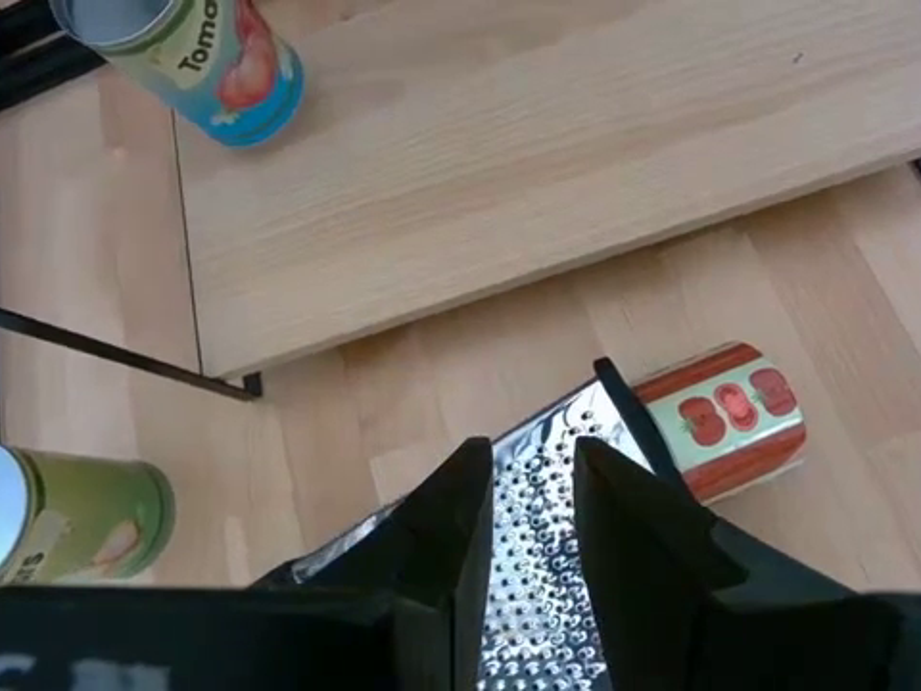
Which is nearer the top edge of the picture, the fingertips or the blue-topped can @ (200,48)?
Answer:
the blue-topped can @ (200,48)
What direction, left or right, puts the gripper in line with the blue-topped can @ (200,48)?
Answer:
left
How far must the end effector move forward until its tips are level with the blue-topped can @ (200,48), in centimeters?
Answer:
20.9 centimeters
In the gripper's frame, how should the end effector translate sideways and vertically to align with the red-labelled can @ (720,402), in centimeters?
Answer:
8.9 centimeters right / 4.9 centimeters down
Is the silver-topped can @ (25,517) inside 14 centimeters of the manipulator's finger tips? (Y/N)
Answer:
N
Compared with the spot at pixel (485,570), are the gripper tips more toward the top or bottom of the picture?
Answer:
top
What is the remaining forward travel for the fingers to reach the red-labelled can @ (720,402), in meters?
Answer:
0.131 meters
